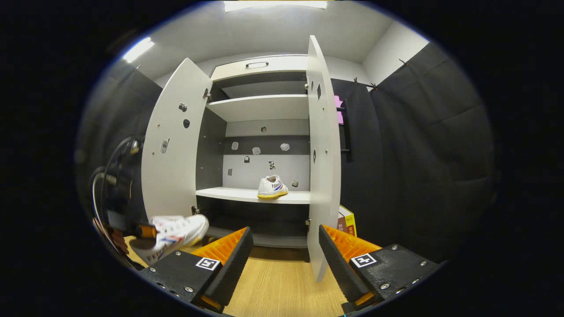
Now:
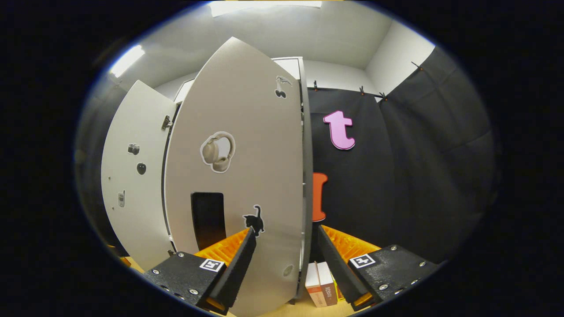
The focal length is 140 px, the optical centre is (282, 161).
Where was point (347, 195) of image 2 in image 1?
[345, 161]
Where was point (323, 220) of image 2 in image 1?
hidden
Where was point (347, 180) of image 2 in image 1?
[344, 149]
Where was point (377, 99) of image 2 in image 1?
[368, 88]
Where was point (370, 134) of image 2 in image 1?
[362, 116]
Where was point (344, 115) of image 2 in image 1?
[340, 99]
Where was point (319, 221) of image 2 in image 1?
hidden
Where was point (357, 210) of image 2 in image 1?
[353, 174]
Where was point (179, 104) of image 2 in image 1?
[213, 81]
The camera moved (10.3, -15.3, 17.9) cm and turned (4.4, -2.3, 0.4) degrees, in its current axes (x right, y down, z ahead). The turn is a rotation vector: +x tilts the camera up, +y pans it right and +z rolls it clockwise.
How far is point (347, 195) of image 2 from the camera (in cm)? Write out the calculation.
Match in image 1: (345, 161)
Lens distortion: too large to triangulate
Depth by eye ≈ 70.6 cm
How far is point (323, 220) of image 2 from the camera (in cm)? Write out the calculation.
Match in image 1: hidden, so can't triangulate
Depth by eye ≈ 70.0 cm
